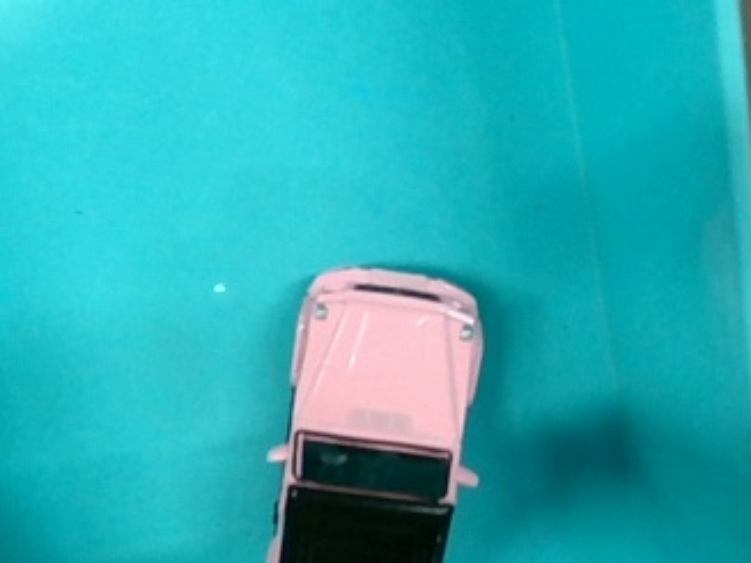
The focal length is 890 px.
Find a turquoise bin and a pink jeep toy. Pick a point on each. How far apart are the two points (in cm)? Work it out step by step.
Turquoise bin: pixel (53, 67), depth ≈ 24.4 cm
Pink jeep toy: pixel (386, 355), depth ≈ 23.5 cm
Offset across the image ≈ 12.1 cm
Depth offset = 24.4 − 23.5 = 0.9 cm
Distance = √(offset across the image² + depth offset²) = √(12.1² + 0.9²) = 12.1 cm
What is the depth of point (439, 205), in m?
0.258
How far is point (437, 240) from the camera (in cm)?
26.1
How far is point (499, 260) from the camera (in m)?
0.263
